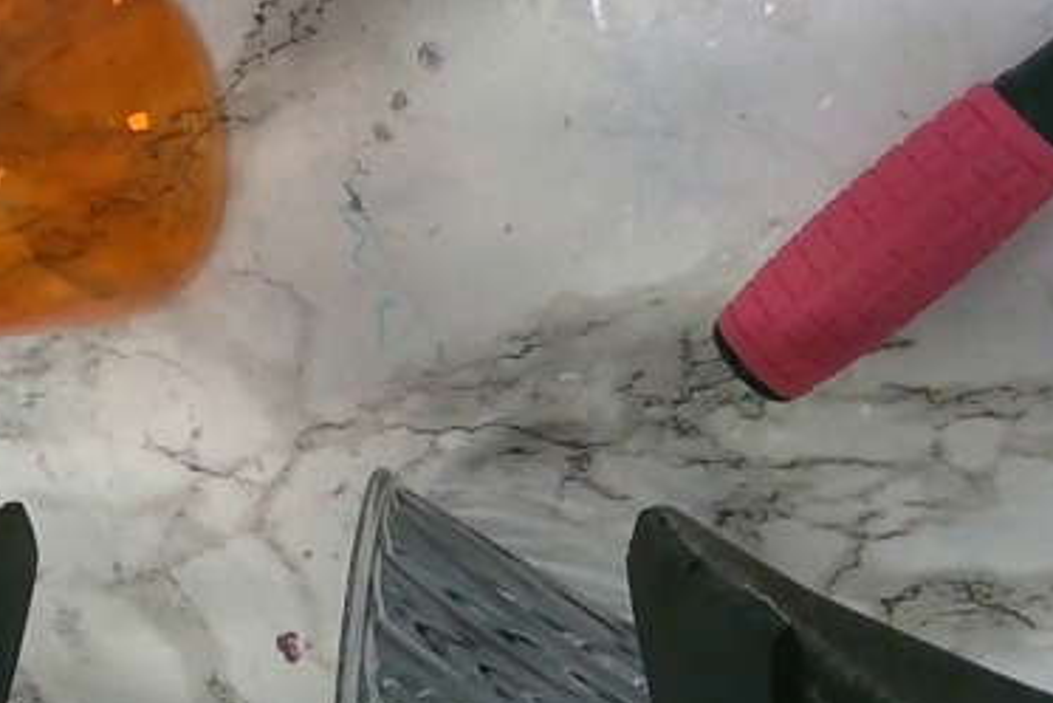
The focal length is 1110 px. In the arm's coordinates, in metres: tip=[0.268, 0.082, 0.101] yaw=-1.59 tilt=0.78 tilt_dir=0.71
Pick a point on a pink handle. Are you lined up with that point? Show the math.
Pink handle: at (961, 184)
Going straight down, the gripper lands at: (588, 366)
Error right in the image ≈ 0.063 m
Error up in the image ≈ 0.042 m
Image right, in the arm's axes = (cos(yaw), sin(yaw)) = (cos(-1.59), sin(-1.59)) = (-0.019, -1.000)
Image up, in the arm's axes = (-sin(yaw), cos(yaw)) = (1.000, -0.019)
Move = error right · image right + error up · image up = 0.063 · (-0.019, -1.000) + 0.042 · (1.000, -0.019) = (0.041, -0.064) m
Goal = tip + move = (0.268, 0.082) + (0.041, -0.064) = (0.309, 0.018) m
Distance to move = √(0.041² + (-0.064)²) = 0.076 m
Lined up (within 0.02 m)? 0.076 ≥ 0.02, so no
